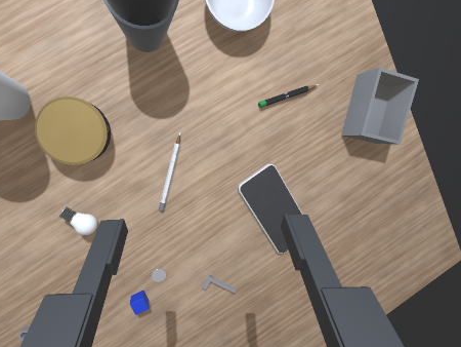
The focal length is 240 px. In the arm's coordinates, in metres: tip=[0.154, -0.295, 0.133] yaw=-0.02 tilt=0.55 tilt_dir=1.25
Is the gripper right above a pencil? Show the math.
Pencil: at (169, 174)
Where the gripper would land: (175, 171)
Gap right in the picture ≈ -0.009 m
Gap up in the picture ≈ -0.002 m
Picture right, in the arm's axes = (cos(yaw), sin(yaw)) = (cos(-0.02), sin(-0.02)) = (1.000, -0.020)
Picture up, in the arm's axes = (-sin(yaw), cos(yaw)) = (0.020, 1.000)
Move = gap right × picture right + gap up × picture up = -0.009 × (1.000, -0.020) + (-0.002) × (0.020, 1.000) = (-0.009, -0.002) m
Target = tip + move = (0.154, -0.295) + (-0.009, -0.002) = (0.145, -0.297) m
Length of the move = √((-0.009)² + (-0.002)²) = 0.009 m
Lined up (within 0.02 m)? 0.009 < 0.02, so yes
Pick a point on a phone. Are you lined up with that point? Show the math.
Phone: at (269, 202)
Where the gripper would land: (175, 171)
Gap right in the picture ≈ 0.152 m
Gap up in the picture ≈ -0.059 m
Picture right, in the arm's axes = (cos(yaw), sin(yaw)) = (cos(-0.02), sin(-0.02)) = (1.000, -0.020)
Picture up, in the arm's axes = (-sin(yaw), cos(yaw)) = (0.020, 1.000)
Move = gap right × picture right + gap up × picture up = 0.152 × (1.000, -0.020) + (-0.059) × (0.020, 1.000) = (0.151, -0.062) m
Target = tip + move = (0.154, -0.295) + (0.151, -0.062) = (0.305, -0.357) m
Length of the move = √(0.151² + (-0.062)²) = 0.163 m
Lined up (within 0.02 m)? 0.163 ≥ 0.02, so no
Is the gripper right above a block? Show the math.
Block: at (139, 302)
Where the gripper would land: (175, 171)
Gap right in the picture ≈ -0.065 m
Gap up in the picture ≈ -0.194 m
Picture right, in the arm's axes = (cos(yaw), sin(yaw)) = (cos(-0.02), sin(-0.02)) = (1.000, -0.020)
Picture up, in the arm's axes = (-sin(yaw), cos(yaw)) = (0.020, 1.000)
Move = gap right × picture right + gap up × picture up = -0.065 × (1.000, -0.020) + (-0.194) × (0.020, 1.000) = (-0.069, -0.193) m
Target = tip + move = (0.154, -0.295) + (-0.069, -0.193) = (0.085, -0.488) m
Length of the move = √((-0.069)² + (-0.193)²) = 0.205 m
Lined up (within 0.02 m)? 0.205 ≥ 0.02, so no
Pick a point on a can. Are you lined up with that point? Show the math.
Can: at (72, 130)
Where the gripper would land: (175, 171)
Gap right in the picture ≈ -0.128 m
Gap up in the picture ≈ 0.063 m
Picture right, in the arm's axes = (cos(yaw), sin(yaw)) = (cos(-0.02), sin(-0.02)) = (1.000, -0.020)
Picture up, in the arm's axes = (-sin(yaw), cos(yaw)) = (0.020, 1.000)
Move = gap right × picture right + gap up × picture up = -0.128 × (1.000, -0.020) + 0.063 × (0.020, 1.000) = (-0.127, 0.066) m
Target = tip + move = (0.154, -0.295) + (-0.127, 0.066) = (0.027, -0.229) m
Length of the move = √((-0.127)² + 0.066²) = 0.143 m
Lined up (within 0.02 m)? 0.143 ≥ 0.02, so no
